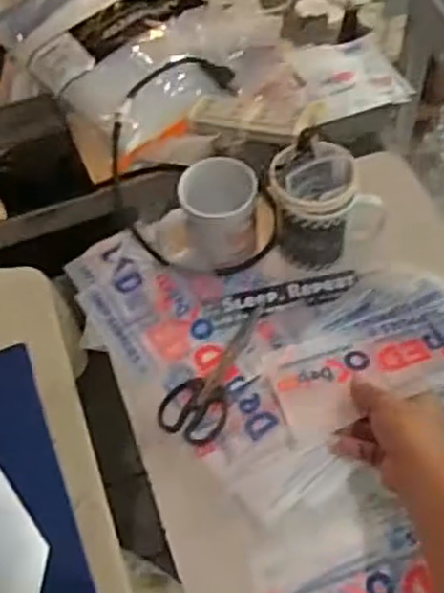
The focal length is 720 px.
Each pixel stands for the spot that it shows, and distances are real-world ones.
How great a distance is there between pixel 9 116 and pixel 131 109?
0.538 ft

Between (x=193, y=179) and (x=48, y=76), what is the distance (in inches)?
11.93

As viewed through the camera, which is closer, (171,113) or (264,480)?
(264,480)

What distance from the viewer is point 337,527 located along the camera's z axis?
62.8 centimetres

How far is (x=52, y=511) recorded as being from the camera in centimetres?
53.4

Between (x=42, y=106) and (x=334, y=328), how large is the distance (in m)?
0.499

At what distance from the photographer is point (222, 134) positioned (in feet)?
2.775

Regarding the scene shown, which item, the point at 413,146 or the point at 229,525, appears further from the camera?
the point at 413,146

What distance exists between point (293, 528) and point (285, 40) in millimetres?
636

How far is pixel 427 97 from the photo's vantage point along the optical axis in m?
1.383

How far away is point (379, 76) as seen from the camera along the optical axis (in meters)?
0.957

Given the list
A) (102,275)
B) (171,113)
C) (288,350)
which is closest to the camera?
(288,350)

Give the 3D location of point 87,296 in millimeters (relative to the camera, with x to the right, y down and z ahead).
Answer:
(-145, 0, 780)

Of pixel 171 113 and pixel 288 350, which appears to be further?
pixel 171 113

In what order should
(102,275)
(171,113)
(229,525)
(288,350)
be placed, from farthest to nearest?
(171,113)
(102,275)
(288,350)
(229,525)

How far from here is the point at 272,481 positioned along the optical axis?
64.2 cm

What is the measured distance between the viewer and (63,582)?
51.0cm

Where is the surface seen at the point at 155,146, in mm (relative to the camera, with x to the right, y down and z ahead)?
(-80, -178, 859)

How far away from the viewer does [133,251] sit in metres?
0.812

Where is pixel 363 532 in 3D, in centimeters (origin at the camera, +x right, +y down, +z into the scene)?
(12.4, 20.6, 62.6)

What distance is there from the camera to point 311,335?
71.3cm

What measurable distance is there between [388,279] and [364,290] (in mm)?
30

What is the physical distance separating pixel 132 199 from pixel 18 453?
0.376m
